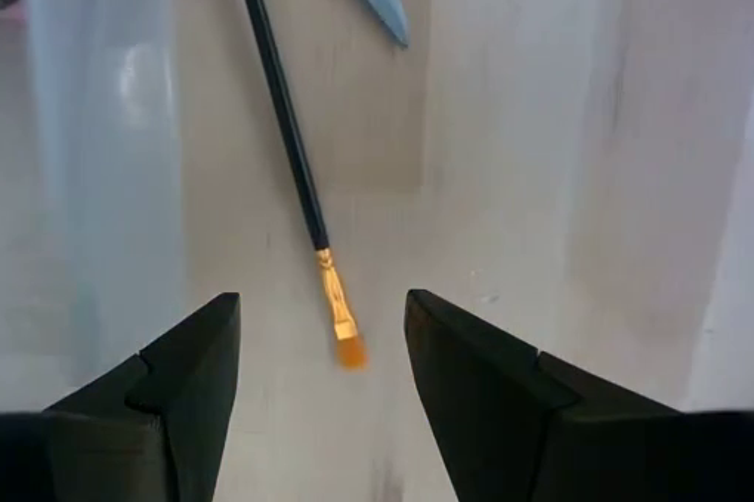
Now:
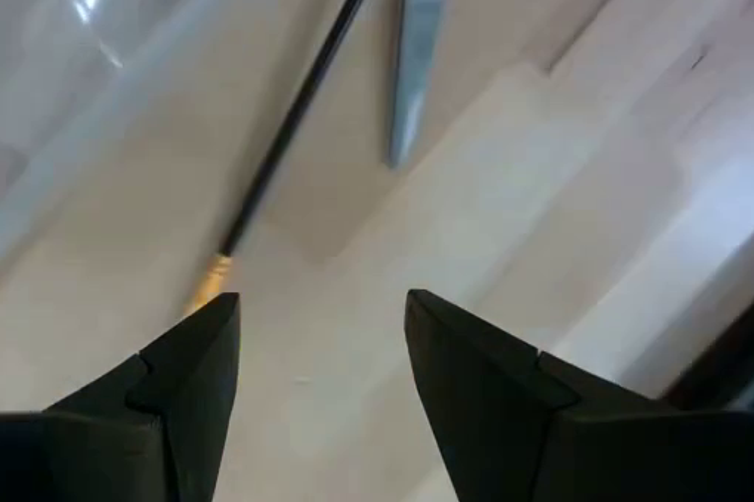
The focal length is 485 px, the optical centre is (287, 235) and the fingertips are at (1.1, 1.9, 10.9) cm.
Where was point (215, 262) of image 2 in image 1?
[318, 258]
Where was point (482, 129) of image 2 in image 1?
out of view
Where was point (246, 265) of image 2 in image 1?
[348, 241]
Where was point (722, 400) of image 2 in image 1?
out of view
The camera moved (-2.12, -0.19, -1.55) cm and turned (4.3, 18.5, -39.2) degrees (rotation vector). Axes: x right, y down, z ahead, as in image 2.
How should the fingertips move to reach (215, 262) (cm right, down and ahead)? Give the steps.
Same point in image 1: (318, 258)
Lens distortion: small
Without the rotation = (318, 258) rotated by (-4.3, -18.5, 39.2) degrees = (135, 255)
Disparity in x = 135 − 215 = -80 px
Pixels from centre = 135 − 287 = -152 px
Depth = (focal length × move right − pixels from centre × move ahead) ÷ disparity = (485 × (-2.12) − (-152) × (-1.55)) ÷ (-80) = (-1028.2 − 235.6) ÷ (-80) = -1263.8 ÷ (-80) = 15.8 cm
Right of the camera = (x − centre x) × depth ÷ focal length = (215 − 287) × 15.8 ÷ 485 = -2.3 cm
Down from the camera = (y − centre y) × depth ÷ focal length = (262 − 235) × 15.8 ÷ 485 = 0.9 cm
From the fingertips = (right, down, depth) − fingertips = (-2.3, 0.9, 15.8) − (1.1, 1.9, 10.9) = (-3.4, -1.0, 4.9) cm
If I closed now, would that point be between the fingertips? no
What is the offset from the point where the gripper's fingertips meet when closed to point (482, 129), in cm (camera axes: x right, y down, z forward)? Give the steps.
Same point in image 1: out of view, so can't triangulate
Depth by eye ≈ 16.5 cm
Right of the camera = (x − centre x) × depth ÷ focal length = (482 − 287) × 16.5 ÷ 485 = 6.6 cm
Down from the camera = (y − centre y) × depth ÷ focal length = (129 − 235) × 16.5 ÷ 485 = -3.6 cm
From the fingertips = (right, down, depth) − fingertips = (6.6, -3.6, 16.5) − (1.1, 1.9, 10.9) = (5.5, -5.5, 5.6) cm
If I closed now, would that point be between the fingertips? no
